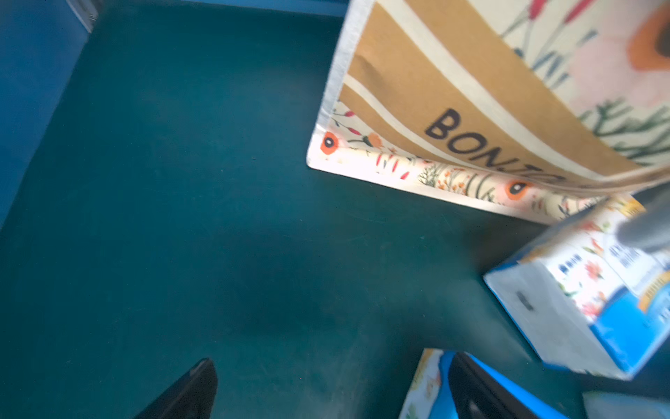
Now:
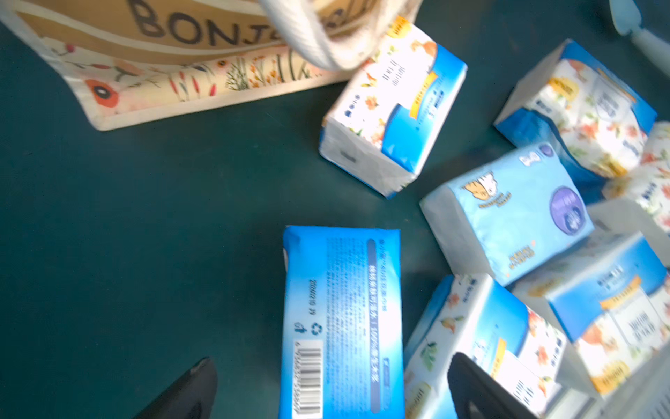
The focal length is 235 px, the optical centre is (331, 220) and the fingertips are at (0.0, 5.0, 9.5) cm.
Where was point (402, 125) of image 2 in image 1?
[626, 312]
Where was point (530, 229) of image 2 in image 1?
out of view
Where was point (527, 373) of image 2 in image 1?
out of view
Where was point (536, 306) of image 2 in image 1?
out of view
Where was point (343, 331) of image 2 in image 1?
out of view
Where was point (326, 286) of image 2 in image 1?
out of view
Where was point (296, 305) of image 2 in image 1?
out of view
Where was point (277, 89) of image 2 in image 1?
[457, 198]
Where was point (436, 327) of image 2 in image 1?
out of view
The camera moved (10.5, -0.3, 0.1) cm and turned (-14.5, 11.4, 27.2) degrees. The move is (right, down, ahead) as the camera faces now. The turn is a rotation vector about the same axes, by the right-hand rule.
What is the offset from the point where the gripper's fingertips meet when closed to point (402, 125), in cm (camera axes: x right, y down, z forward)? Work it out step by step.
Match in image 1: (626, 312)
Lens distortion: small
Corrected for the turn = (626, 312) rotated by (14.5, -11.4, -27.2) degrees = (525, 133)
Shift in x = 525 - 402 = 123 px
Pixels from centre = 525 - 331 = 194 px
Depth = (focal length * move right - pixels from centre * move ahead) / shift = (235 * 10.5 - 194 * 0.1) / 123 = (2467.5 - 19.4) / 123 = 2448.1 / 123 = 19.9 cm
Right of the camera ≈ 6.0 cm
Down from the camera ≈ -7.5 cm
Offset = (right, down, depth) - fingertips = (6.0, -7.5, 19.9) - (0.0, 5.0, 9.5) = (6.0, -12.5, 10.4) cm
If I closed now, would that point be between the fingertips? no
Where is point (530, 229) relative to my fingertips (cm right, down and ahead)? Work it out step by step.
Match in image 1: out of view, so can't triangulate
Estimated depth ≈ 21.5 cm
Right of the camera ≈ 18.3 cm
Down from the camera ≈ 0.7 cm
Offset = (right, down, depth) - fingertips = (18.3, 0.7, 21.5) - (0.0, 5.0, 9.5) = (18.3, -4.3, 12.0) cm
If I closed now, would that point be between the fingertips? no
